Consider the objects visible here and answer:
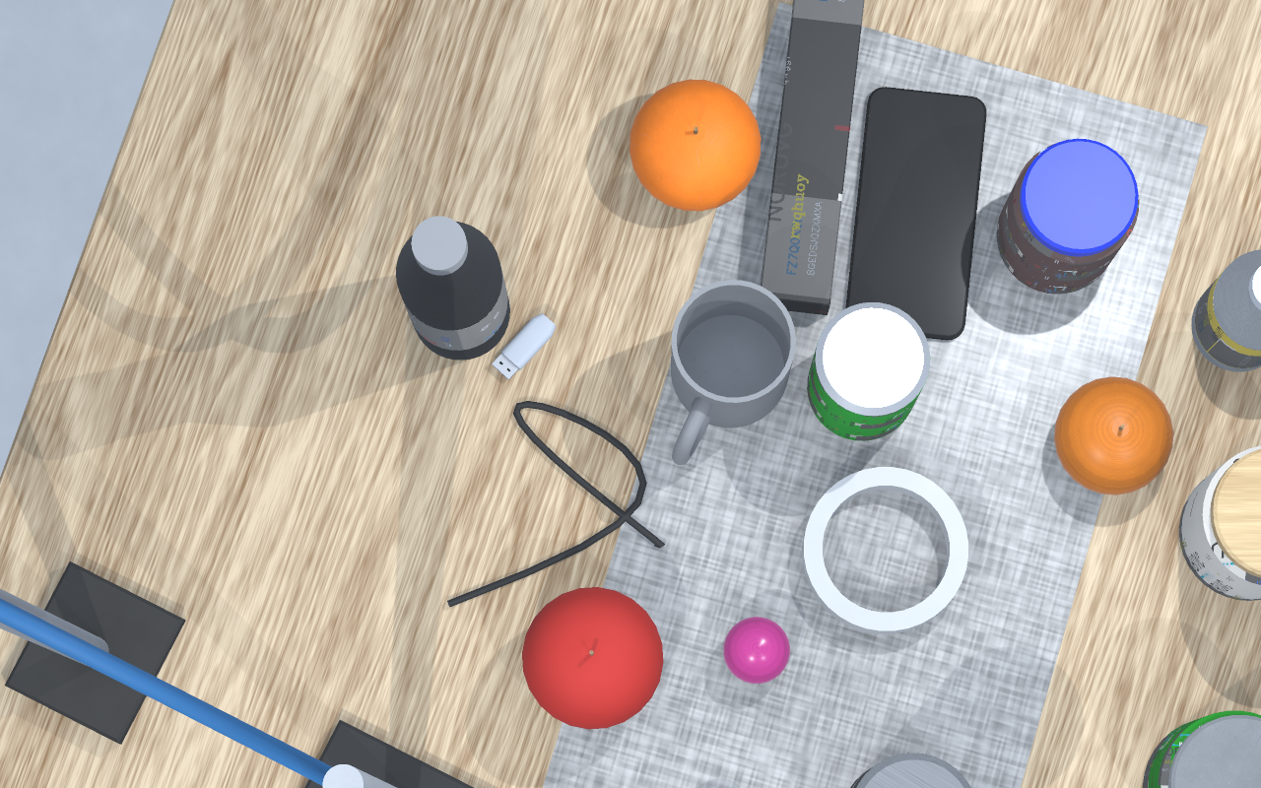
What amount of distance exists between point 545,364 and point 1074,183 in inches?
13.59

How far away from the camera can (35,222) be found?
9.877ft

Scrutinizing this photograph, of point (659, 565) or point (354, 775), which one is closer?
point (354, 775)

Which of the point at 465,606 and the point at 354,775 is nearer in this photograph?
the point at 354,775

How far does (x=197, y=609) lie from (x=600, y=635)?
10.09 inches

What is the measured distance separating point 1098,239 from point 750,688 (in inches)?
13.51

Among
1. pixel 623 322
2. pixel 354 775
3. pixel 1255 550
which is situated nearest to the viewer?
pixel 354 775

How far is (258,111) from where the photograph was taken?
2.25 meters

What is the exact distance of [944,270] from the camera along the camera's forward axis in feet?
7.28

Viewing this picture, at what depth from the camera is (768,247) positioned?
7.190ft

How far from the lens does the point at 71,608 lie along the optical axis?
2188 mm

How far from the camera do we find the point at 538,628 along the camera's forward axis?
2138 millimetres

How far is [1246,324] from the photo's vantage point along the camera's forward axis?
2.11 metres

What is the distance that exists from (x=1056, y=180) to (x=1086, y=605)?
0.27m

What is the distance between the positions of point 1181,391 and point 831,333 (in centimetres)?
25.0

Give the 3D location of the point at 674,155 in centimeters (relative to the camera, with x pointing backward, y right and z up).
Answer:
(-216.7, 2.6, 14.1)

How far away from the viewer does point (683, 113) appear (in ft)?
7.12

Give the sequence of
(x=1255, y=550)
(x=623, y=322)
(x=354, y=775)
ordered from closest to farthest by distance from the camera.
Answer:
(x=354, y=775) → (x=1255, y=550) → (x=623, y=322)

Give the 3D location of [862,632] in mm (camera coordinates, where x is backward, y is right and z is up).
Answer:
(-2197, 139, -143)

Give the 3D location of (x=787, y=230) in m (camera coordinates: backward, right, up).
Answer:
(-2.193, 0.094, 0.098)

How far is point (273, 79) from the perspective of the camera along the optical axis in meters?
2.25

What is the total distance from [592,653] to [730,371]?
21.1cm
